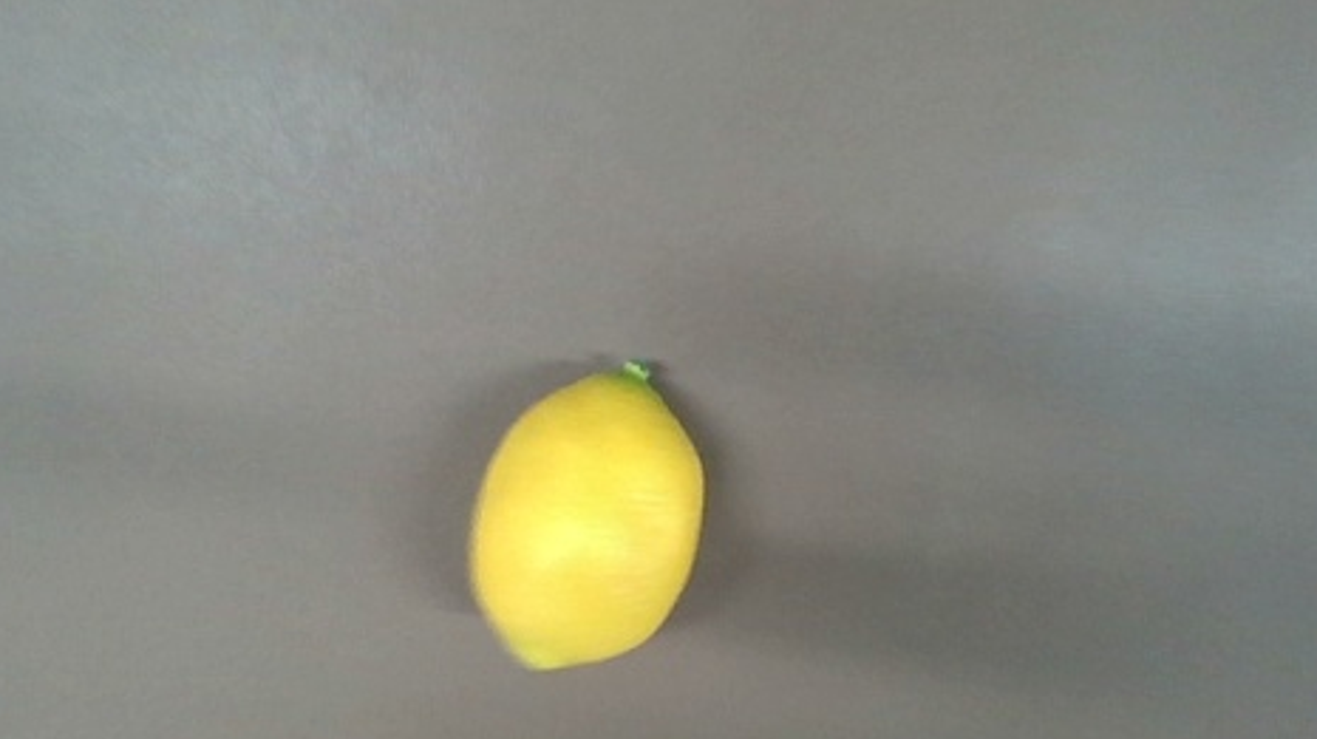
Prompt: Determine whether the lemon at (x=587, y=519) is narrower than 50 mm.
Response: no

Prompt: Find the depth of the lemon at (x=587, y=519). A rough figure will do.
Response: 12 in

